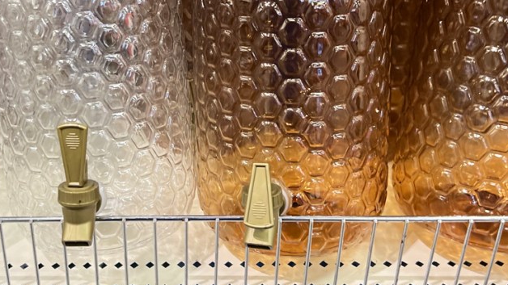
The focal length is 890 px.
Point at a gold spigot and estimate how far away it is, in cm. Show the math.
Location: (77, 187)
Edge pixels: (73, 123), (81, 245)
Span in the image = √((81 - 73)² + (245 - 123)²) = 122 px
Physical span ≈ 8.4 cm
Depth = focal length · physical span / span in the image = 890 · 8.4 / 122 = 61.3 cm
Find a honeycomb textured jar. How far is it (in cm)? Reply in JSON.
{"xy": [294, 76], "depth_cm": 68.3}
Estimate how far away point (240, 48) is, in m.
0.685
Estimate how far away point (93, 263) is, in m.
0.726
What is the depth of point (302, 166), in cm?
71.2
